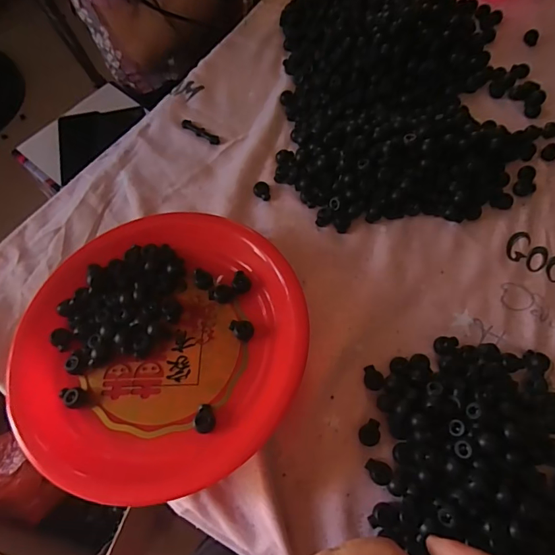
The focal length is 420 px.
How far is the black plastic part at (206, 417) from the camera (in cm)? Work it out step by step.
Edges: (204, 404), (204, 434)
Actual size ≈ 2.5 cm
Size in the image = 434 - 404 = 30 px
Depth = focal length * actual size / size in the image = 420 * 2.5 / 30 = 35.0 cm
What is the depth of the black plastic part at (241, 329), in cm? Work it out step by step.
Edges: (228, 328), (254, 328)
Actual size ≈ 2.3 cm
Size in the image = 254 - 228 = 26 px
Depth = focal length * actual size / size in the image = 420 * 2.3 / 26 = 37.2 cm
